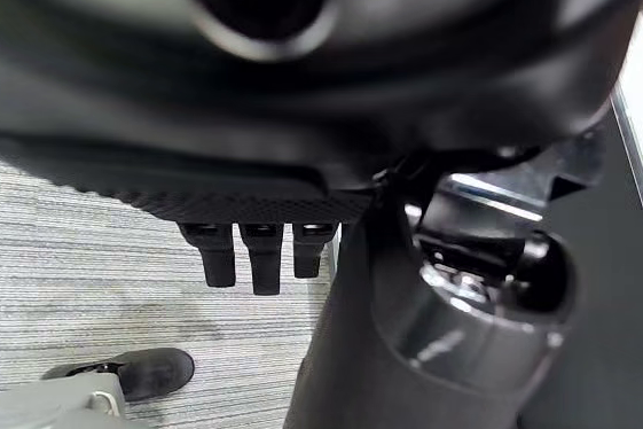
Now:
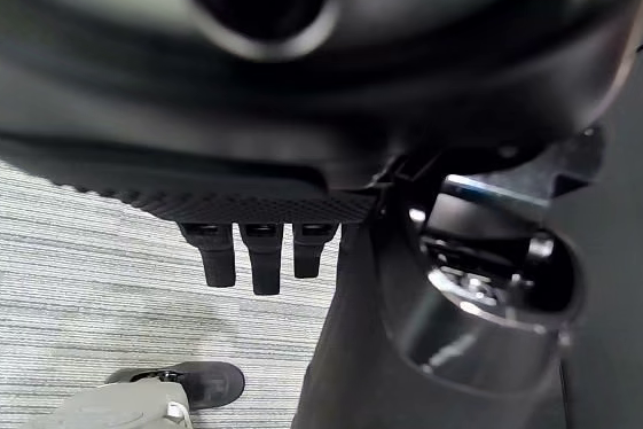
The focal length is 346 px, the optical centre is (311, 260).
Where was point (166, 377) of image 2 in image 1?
[105, 369]
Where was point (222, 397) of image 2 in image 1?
[170, 383]
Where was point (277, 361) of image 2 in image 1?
[227, 340]
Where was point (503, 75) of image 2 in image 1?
on the gripper
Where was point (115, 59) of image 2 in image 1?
on the gripper
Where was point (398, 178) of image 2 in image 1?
on the gripper
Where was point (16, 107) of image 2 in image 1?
on the gripper
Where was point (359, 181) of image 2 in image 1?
on the gripper
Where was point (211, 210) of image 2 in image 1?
on the gripper
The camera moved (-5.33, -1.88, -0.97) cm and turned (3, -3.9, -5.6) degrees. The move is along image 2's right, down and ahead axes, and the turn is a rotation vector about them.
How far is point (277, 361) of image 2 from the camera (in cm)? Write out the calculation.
Match in image 1: (227, 340)
Lens distortion: small
With the camera's turn undone = (227, 340) rotated by (-3, 3.9, 5.6) degrees = (242, 350)
Parallax in x = 242 - 277 = -35 px
Pixels from centre = 242 - 311 = -69 px
Depth = (focal length · move right - pixels from centre · move ahead) / parallax = (346 · (-5.33) - (-69) · (-0.97)) / (-35) = (-1844.18 - 66.93) / (-35) = -1911.11 / (-35) = 54.6 cm
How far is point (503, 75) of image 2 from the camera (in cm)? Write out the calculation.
Match in image 1: it moves with the camera, so can't triangulate
Estimated depth ≈ 4.7 cm
